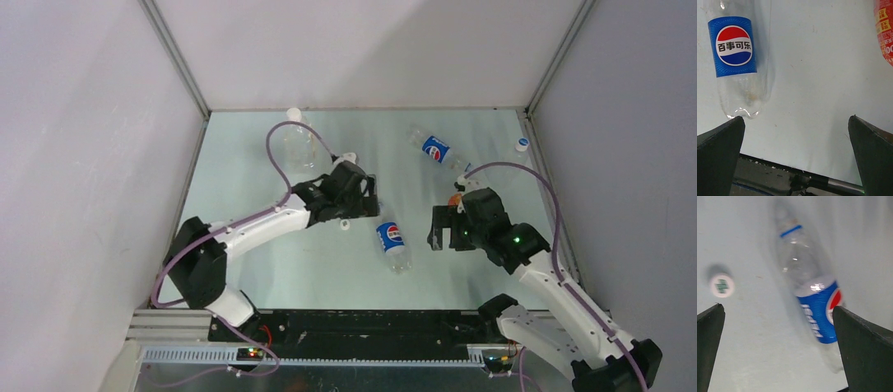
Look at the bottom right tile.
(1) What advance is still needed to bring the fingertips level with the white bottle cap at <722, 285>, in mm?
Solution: 69 millimetres along the approach axis.
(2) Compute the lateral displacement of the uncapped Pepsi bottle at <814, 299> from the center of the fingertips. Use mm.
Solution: Probably 45 millimetres right.
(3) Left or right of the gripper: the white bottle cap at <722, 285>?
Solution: Pretty sure it's left.
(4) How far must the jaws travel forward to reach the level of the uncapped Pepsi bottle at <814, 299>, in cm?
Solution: About 5.6 centimetres along the axis.
